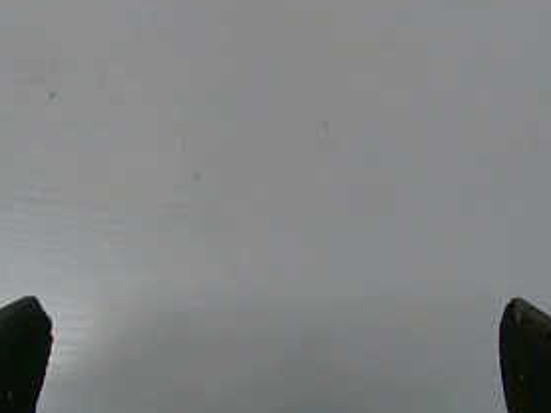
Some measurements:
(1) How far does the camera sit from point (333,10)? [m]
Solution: 0.376 m.
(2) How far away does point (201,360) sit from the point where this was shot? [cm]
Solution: 33.1 cm.
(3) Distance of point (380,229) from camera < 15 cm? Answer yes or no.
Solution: No.
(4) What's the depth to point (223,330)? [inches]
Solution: 13.2 in.
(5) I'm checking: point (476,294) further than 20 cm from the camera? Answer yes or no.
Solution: Yes.
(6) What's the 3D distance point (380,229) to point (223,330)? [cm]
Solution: 8.6 cm.
